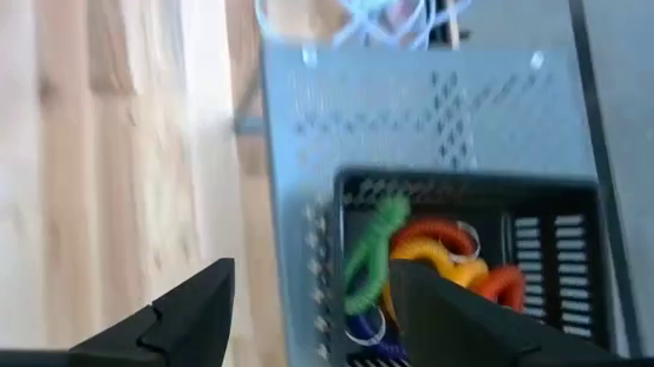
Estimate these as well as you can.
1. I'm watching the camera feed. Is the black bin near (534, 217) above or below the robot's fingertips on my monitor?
The black bin near (534, 217) appears above the robot's fingertips in the 2D image.
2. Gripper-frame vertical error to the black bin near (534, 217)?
It's 1.5 in down in the gripper's frame.
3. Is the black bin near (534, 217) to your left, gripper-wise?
No
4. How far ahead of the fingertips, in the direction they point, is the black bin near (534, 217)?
Estimated 5.4 in.
